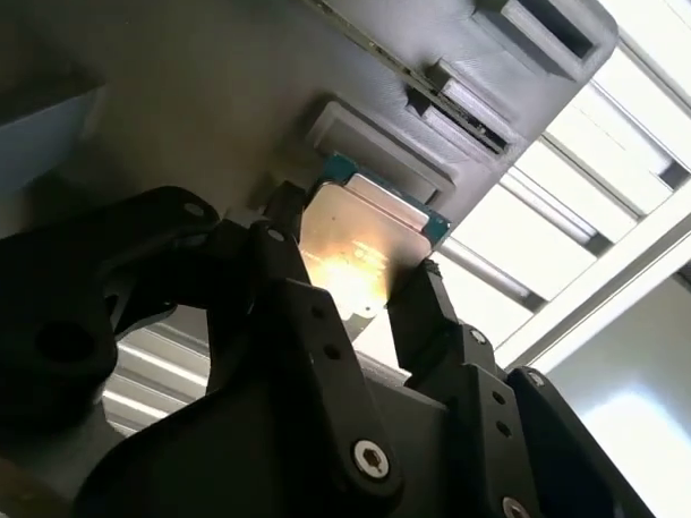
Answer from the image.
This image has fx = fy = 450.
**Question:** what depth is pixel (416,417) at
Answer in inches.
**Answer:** 3.3 in.

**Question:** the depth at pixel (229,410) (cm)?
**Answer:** 6.9 cm.

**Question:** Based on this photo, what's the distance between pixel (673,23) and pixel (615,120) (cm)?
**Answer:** 3.6 cm.

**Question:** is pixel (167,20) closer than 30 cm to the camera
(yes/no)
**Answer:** Yes.

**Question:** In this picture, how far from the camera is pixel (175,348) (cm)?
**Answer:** 23.3 cm.

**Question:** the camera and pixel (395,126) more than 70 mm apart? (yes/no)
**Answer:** Yes.

